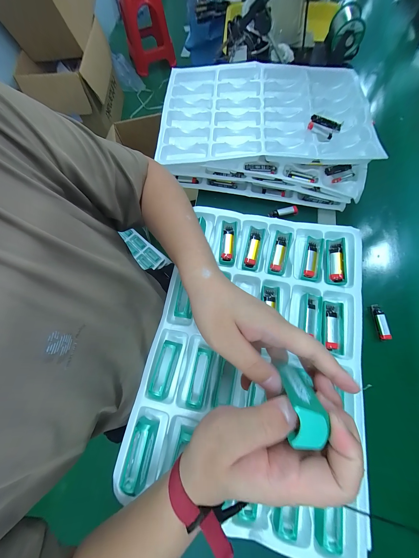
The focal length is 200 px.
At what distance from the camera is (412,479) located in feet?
1.717

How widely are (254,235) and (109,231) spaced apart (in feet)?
0.774

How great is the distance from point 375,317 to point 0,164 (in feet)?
1.898

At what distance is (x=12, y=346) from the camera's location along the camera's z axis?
0.503ft

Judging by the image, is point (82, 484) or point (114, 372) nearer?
point (114, 372)

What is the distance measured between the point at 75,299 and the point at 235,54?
0.735 meters

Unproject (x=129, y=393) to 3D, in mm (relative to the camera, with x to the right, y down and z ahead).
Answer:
(-138, 197, 344)

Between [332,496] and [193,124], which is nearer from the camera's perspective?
[332,496]

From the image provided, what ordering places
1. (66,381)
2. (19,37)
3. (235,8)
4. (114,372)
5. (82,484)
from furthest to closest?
(19,37), (235,8), (82,484), (114,372), (66,381)

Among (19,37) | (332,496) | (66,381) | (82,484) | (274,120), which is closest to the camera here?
(332,496)

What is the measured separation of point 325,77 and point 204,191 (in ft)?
1.388

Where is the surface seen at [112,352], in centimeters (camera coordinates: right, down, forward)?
(-12.9, 9.8, 26.5)

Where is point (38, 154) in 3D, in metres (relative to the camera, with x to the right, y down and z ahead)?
(-0.145, -0.106, 0.168)

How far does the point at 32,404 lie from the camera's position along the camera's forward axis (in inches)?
6.84

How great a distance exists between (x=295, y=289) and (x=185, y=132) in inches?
17.38

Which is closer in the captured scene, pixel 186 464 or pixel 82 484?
pixel 186 464

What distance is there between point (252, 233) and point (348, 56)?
63.2 cm

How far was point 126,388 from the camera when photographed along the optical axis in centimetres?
32.9

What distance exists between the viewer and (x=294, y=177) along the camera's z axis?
0.441 meters

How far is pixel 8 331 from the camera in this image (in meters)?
0.150

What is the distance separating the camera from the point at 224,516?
17.3cm

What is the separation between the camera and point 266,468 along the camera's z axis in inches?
5.28

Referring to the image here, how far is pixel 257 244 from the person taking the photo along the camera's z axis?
0.355m
